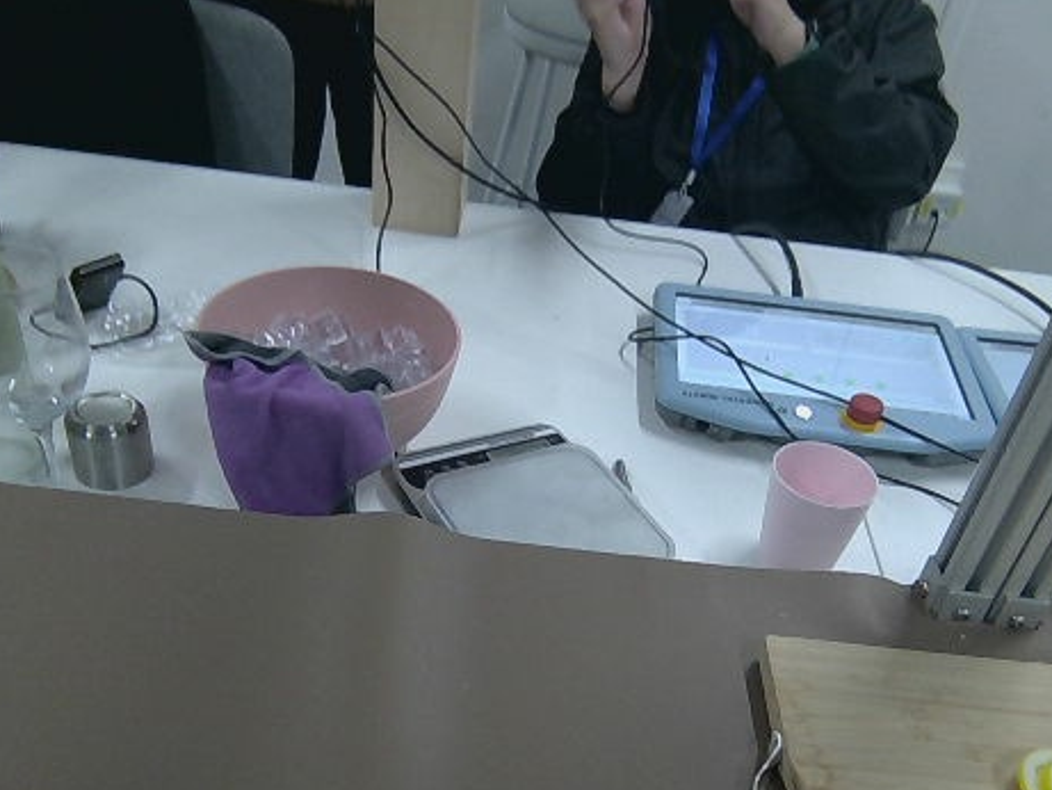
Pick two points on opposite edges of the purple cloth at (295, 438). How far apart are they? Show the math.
Actual size ≈ 12.0 cm
Opposite edges: (215, 438), (389, 438)
Size in the image = 389 - 215 = 174 px
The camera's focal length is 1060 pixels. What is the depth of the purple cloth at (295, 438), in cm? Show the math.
Depth = focal length × actual size / size in the image = 1060 × 12.0 / 174 = 73.1 cm
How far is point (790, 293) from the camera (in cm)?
111.1
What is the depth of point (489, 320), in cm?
103.2
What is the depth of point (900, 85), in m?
1.283
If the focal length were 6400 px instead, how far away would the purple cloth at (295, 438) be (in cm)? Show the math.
Depth = focal length × actual size / size in the image = 6400 × 12.0 / 174 = 441.4 cm
